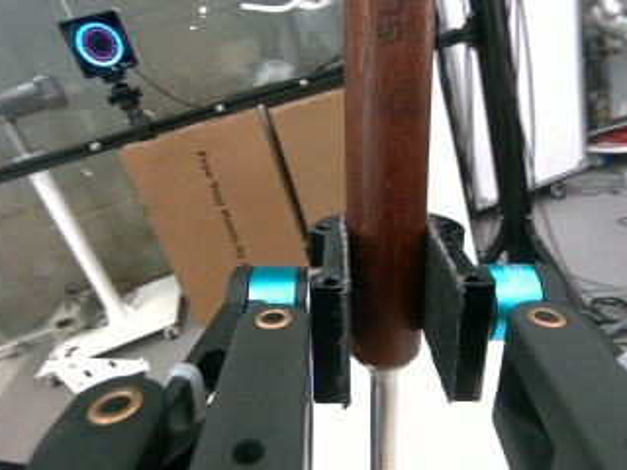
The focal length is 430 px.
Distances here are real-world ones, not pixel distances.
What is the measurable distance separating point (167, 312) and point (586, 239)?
2.068 m

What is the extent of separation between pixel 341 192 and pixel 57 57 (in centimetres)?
169.3

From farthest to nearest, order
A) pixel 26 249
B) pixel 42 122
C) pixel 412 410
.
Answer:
pixel 26 249, pixel 42 122, pixel 412 410

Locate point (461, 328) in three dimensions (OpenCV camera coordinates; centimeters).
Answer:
(2.7, 1.7, 7.7)

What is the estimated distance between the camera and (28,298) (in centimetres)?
272.7

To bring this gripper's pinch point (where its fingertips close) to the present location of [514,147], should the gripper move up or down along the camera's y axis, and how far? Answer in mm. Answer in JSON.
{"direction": "up", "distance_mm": 288}

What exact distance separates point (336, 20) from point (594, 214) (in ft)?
5.585

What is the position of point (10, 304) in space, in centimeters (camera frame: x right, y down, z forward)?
(-186.3, 43.0, 272.6)

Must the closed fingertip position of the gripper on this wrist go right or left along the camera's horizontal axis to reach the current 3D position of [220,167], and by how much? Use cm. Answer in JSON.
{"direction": "left", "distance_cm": 44.5}

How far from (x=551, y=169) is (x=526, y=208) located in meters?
1.078

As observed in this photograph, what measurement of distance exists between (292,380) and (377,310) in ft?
0.162

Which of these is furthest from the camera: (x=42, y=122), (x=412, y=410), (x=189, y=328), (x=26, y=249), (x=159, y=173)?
(x=26, y=249)

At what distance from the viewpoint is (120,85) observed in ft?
3.668

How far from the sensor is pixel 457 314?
7.8cm

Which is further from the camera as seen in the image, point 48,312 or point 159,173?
point 48,312

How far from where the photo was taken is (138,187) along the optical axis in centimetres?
196.6

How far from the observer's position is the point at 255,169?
205.7cm

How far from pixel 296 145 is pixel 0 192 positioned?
1.754m

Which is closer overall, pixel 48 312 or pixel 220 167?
pixel 220 167

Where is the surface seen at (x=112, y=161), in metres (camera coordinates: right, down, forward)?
(-1.109, -0.408, 2.423)

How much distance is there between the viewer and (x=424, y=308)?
102 millimetres

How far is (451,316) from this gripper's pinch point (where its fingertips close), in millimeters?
35

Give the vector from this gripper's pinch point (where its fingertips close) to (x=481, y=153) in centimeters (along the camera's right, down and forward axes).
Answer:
(87.0, -43.5, 208.3)

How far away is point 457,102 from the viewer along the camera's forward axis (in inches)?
81.44

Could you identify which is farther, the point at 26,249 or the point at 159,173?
the point at 26,249

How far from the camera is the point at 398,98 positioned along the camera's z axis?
86 millimetres

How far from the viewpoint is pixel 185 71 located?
239.0cm
